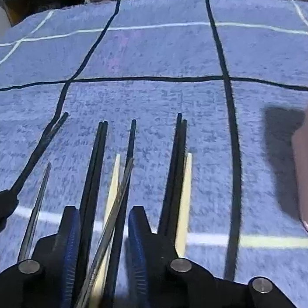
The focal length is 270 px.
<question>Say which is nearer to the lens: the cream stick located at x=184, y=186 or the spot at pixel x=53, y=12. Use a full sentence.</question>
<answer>Between the spot at pixel x=53, y=12 and the cream stick located at x=184, y=186, the nearer to the camera turns out to be the cream stick located at x=184, y=186.</answer>
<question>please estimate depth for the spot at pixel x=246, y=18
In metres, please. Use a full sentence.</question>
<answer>The spot at pixel x=246, y=18 appears at a camera distance of 0.355 meters.</answer>
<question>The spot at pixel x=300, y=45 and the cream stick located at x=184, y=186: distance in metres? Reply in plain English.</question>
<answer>Straight-line distance, the spot at pixel x=300, y=45 to the cream stick located at x=184, y=186: 0.266 meters.</answer>
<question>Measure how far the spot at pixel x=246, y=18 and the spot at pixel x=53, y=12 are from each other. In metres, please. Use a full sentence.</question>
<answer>As the crow flies, the spot at pixel x=246, y=18 to the spot at pixel x=53, y=12 is 0.389 meters.</answer>
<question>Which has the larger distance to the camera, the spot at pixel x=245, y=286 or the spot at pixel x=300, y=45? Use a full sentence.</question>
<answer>Between the spot at pixel x=245, y=286 and the spot at pixel x=300, y=45, the more distant from the lens is the spot at pixel x=300, y=45.</answer>
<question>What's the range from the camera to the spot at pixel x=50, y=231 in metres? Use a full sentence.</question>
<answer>The range from the camera to the spot at pixel x=50, y=231 is 0.164 meters.</answer>
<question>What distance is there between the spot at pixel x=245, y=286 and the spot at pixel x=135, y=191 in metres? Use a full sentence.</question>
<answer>The straight-line distance between the spot at pixel x=245, y=286 and the spot at pixel x=135, y=191 is 0.114 meters.</answer>
